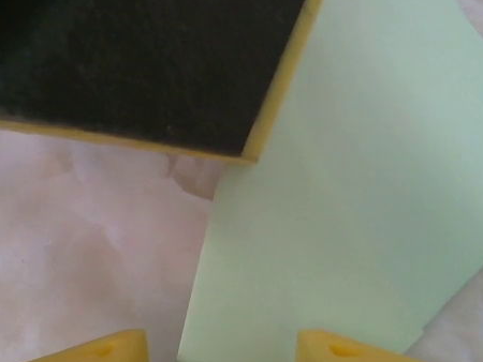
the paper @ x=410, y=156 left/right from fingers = Right: 6.5 centimeters
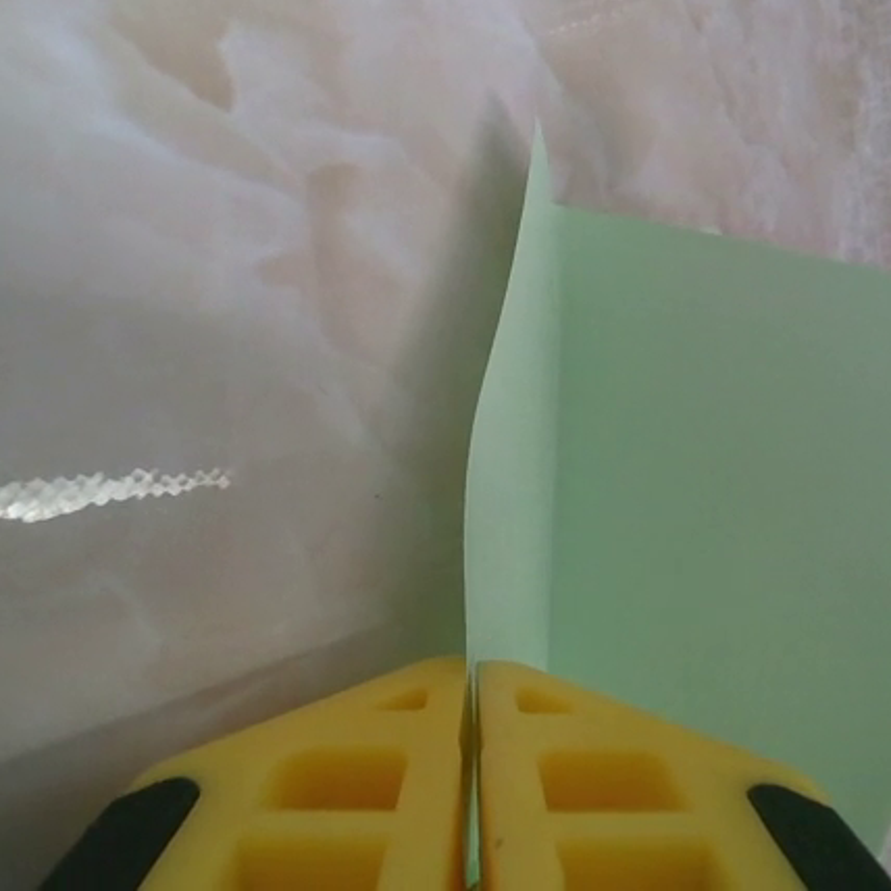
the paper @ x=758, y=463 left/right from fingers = Right: 4.1 centimeters
